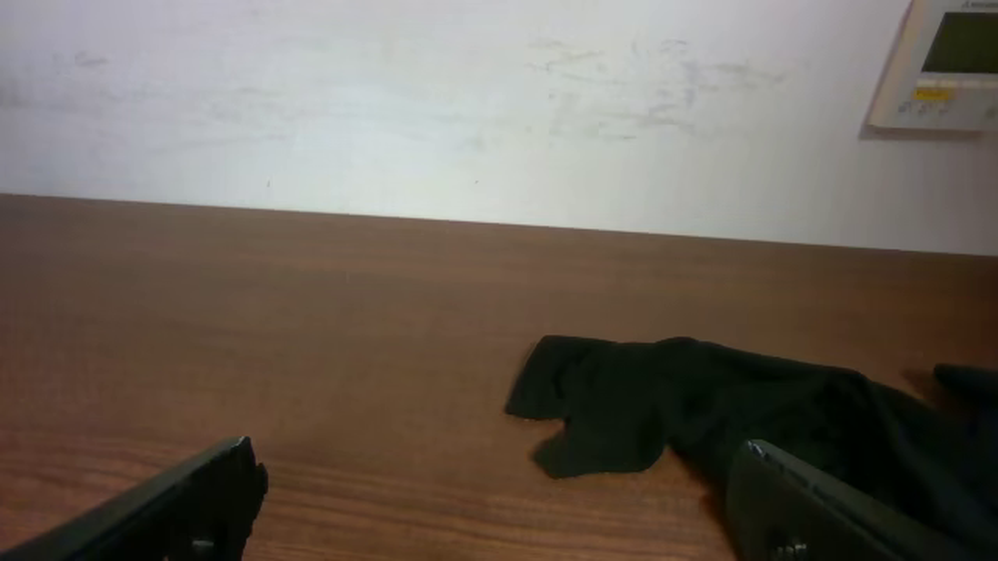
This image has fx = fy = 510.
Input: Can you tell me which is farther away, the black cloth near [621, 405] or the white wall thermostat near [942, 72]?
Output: the white wall thermostat
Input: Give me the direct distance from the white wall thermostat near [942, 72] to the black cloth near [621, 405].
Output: 48.9 cm
